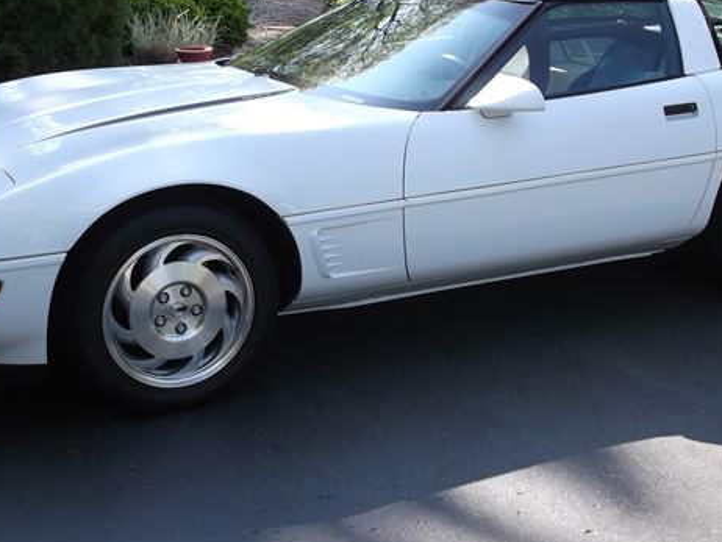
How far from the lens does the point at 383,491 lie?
346 cm

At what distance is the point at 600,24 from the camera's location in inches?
184

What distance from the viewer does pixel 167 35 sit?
1065 cm

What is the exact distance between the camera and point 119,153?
12.3 ft

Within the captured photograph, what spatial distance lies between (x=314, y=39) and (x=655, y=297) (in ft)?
6.23

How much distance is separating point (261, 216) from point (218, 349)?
48cm

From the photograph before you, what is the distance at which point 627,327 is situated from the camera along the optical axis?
481 centimetres

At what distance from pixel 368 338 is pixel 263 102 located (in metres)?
1.07

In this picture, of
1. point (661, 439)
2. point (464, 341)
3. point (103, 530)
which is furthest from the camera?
point (464, 341)

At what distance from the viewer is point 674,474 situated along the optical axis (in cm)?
359

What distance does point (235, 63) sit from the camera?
16.8 ft

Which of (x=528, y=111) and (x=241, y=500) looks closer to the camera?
(x=241, y=500)

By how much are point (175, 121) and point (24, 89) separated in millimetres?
994

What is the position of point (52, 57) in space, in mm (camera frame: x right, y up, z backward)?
(-2571, 1782, -9514)

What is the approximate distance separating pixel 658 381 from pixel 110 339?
6.50 ft

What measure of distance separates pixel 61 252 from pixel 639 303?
263cm

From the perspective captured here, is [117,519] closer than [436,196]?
Yes

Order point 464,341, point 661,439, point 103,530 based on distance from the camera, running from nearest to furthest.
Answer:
point 103,530
point 661,439
point 464,341

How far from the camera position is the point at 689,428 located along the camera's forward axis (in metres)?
3.89

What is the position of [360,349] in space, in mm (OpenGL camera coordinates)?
(-3, -306, -4566)

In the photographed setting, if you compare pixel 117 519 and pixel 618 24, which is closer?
pixel 117 519

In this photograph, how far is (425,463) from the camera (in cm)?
364

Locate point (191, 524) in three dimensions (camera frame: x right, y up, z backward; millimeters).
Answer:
(-475, -707, -3271)
